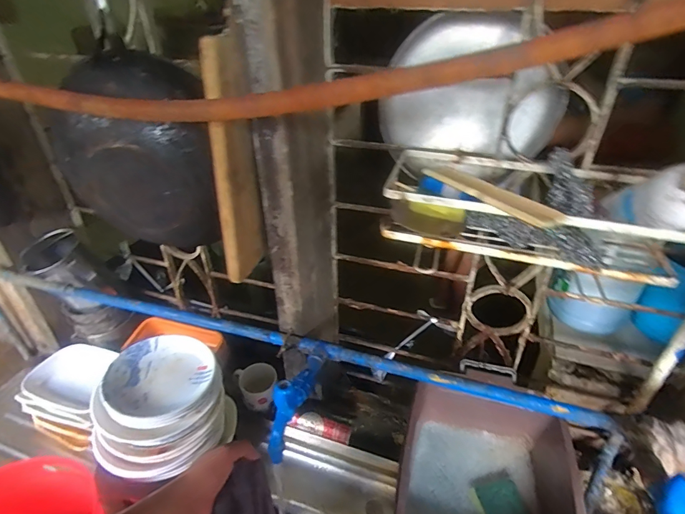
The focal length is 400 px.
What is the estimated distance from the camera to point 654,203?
0.396 meters

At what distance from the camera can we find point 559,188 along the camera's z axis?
0.507m

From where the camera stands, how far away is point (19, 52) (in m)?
0.757

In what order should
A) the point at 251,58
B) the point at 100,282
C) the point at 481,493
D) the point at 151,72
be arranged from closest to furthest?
the point at 251,58, the point at 151,72, the point at 481,493, the point at 100,282

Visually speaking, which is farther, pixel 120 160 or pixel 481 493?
pixel 481 493

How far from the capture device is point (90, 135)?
50.1 centimetres

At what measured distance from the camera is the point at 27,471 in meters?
0.625

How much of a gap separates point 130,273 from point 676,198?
3.401 ft

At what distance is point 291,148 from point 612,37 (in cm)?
33.2

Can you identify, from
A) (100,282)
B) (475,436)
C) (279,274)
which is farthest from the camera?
(100,282)

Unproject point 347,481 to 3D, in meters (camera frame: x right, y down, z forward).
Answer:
(0.009, 0.430, 0.756)

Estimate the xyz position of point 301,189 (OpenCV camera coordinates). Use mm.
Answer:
(-58, -95, 552)

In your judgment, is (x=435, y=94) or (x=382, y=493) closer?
(x=435, y=94)

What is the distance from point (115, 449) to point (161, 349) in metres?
0.170

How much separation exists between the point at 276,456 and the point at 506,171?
52.5 cm

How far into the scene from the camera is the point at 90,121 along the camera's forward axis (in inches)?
19.30

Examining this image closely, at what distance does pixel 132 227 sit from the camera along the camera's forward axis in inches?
23.72

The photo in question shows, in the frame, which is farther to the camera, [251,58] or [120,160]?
[120,160]

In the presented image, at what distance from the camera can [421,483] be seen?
0.693 metres

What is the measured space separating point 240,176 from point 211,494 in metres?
0.408

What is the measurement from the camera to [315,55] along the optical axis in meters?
0.525

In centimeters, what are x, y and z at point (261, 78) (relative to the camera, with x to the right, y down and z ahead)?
(-9.4, -20.6, 45.6)

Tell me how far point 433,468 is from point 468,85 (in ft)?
2.143
